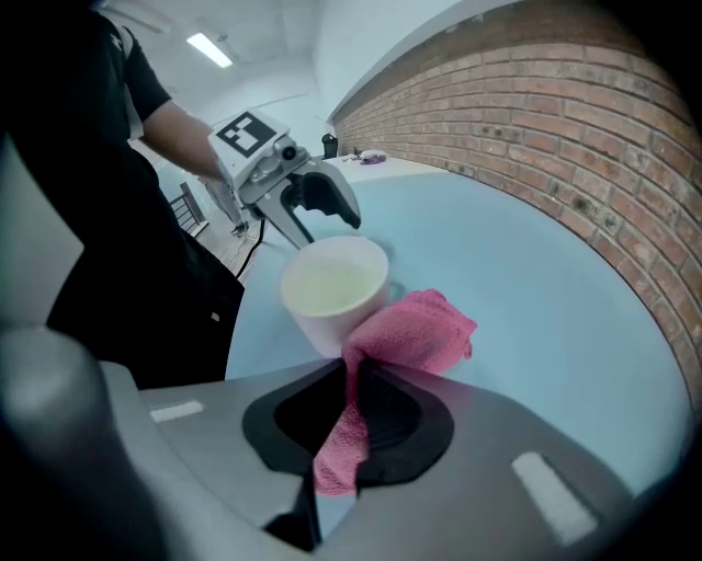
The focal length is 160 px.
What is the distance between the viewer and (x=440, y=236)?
0.933ft

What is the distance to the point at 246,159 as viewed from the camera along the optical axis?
13.0 cm

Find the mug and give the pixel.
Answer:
(335, 288)

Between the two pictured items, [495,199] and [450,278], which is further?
[495,199]

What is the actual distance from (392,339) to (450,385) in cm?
4.4

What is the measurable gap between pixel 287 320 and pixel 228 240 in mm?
3158

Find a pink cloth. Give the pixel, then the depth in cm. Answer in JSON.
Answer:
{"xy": [411, 334], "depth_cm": 10.0}

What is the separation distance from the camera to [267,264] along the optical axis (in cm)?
29.6

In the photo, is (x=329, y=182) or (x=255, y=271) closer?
(x=329, y=182)

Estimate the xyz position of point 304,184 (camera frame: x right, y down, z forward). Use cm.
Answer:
(-6.7, -12.6, 19.8)

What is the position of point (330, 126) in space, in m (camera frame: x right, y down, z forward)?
(-0.469, -2.982, 2.538)

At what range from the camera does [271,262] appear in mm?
299

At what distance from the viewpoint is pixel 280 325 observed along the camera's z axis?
0.642 ft

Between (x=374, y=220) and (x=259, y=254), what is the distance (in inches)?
10.33

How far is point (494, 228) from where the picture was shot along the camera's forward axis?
28.2cm

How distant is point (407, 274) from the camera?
0.750ft

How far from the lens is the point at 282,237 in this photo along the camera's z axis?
36.3 cm

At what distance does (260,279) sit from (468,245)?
36.8 cm

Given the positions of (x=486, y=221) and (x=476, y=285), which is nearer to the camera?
(x=476, y=285)
